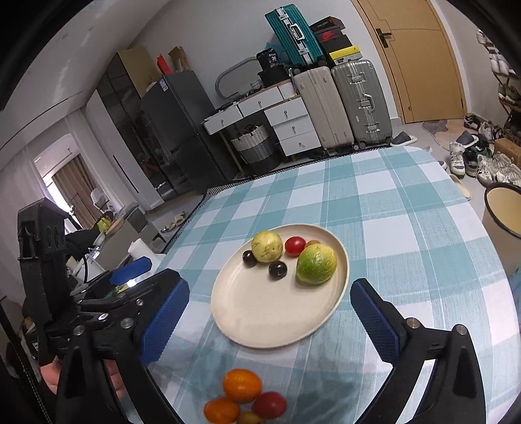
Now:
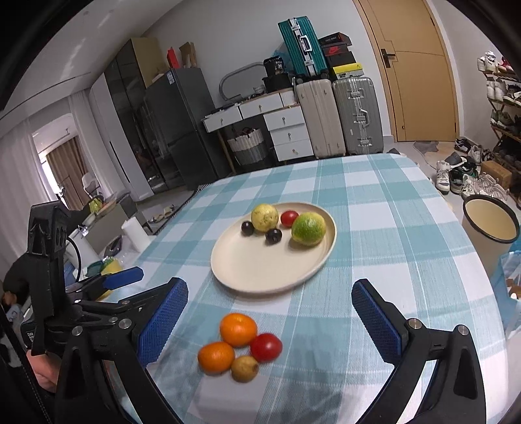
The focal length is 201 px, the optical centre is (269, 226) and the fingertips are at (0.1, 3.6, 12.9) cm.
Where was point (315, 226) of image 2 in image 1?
[322, 264]
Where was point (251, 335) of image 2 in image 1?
[255, 391]
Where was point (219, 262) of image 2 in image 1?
[220, 306]
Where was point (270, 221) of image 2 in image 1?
[273, 253]
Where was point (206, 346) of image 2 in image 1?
[211, 402]
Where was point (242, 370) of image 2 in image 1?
out of view
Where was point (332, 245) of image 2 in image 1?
[344, 284]
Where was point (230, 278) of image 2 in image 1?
[232, 328]
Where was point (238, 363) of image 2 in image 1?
[243, 420]
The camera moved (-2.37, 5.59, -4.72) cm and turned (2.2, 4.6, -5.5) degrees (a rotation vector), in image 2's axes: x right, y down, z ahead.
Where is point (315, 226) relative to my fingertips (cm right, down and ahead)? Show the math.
Match in image 1: (322, 264)
Lens distortion: small
Corrected for the turn = (322, 264) rotated by (-2.2, -4.6, 5.5) degrees = (301, 275)
Parallax in y = 275 − 226 = 49 px
Pixels from centre = 275 − 226 = 49 px
Depth = (focal length × move down − pixels from centre × move ahead) ÷ parallax = (201 × 5.59 − 49 × (-4.72)) ÷ 49 = (1123.59 − (-231.28)) ÷ 49 = 1354.87 ÷ 49 = 27.7 cm
Right of the camera = (x − centre x) × depth ÷ focal length = (315 − 269) × 27.7 ÷ 201 = 6.3 cm
Down from the camera = (y − centre y) × depth ÷ focal length = (226 − 226) × 27.7 ÷ 201 = 0.0 cm
Offset = (right, down, depth) − fingertips = (6.3, 0.0, 27.7) − (0.1, 3.6, 12.9) = (6.2, -3.6, 14.8) cm
Between the fingers? no
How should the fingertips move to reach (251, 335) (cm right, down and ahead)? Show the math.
Match in image 1: (255, 391)
Lens distortion: too large to triangulate
Estimated depth ≈ 18.4 cm
Right of the camera ≈ -1.9 cm
Down from the camera ≈ 11.2 cm
Offset = (right, down, depth) − fingertips = (-1.9, 11.2, 18.4) − (0.1, 3.6, 12.9) = (-2.0, 7.6, 5.5) cm
Between the fingers? no
